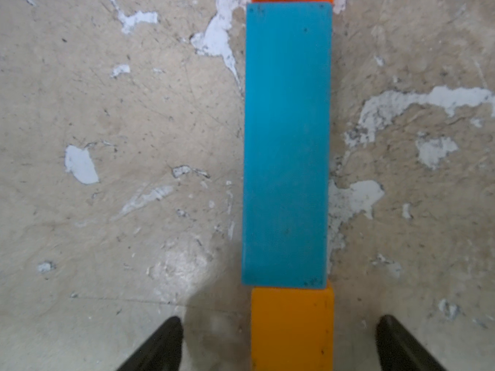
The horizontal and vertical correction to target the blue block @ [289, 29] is 0.3 cm right and 9.6 cm up.
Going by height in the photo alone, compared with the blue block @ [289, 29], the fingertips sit lower.
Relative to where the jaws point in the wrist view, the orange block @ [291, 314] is 1.3 cm up.
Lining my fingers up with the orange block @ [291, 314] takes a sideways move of 0.4 cm right.
